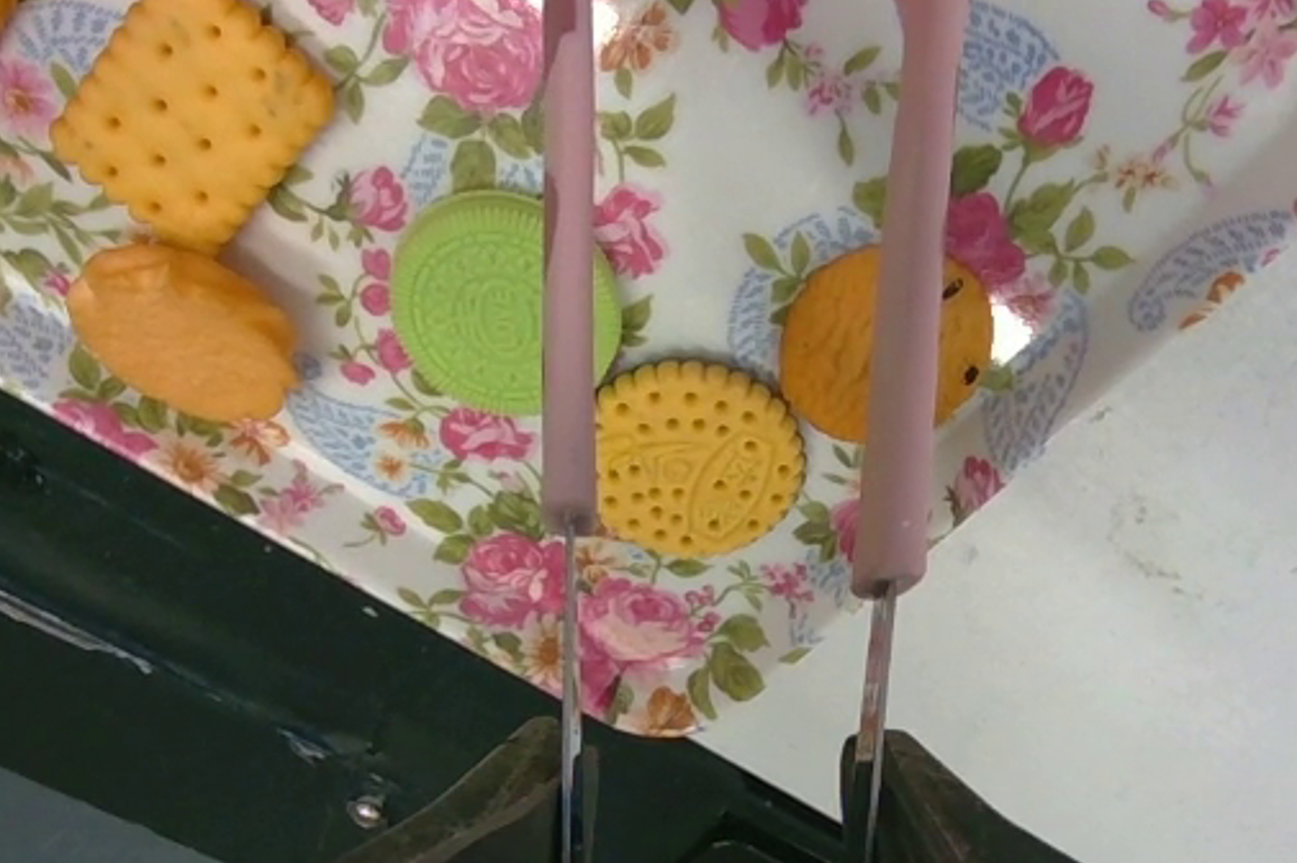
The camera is 8 inches above the work surface.
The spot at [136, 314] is 1 inch above the work surface.
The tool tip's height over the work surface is 4 inches.
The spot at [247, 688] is 0 inches above the work surface.
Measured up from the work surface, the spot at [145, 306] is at 1 inch.
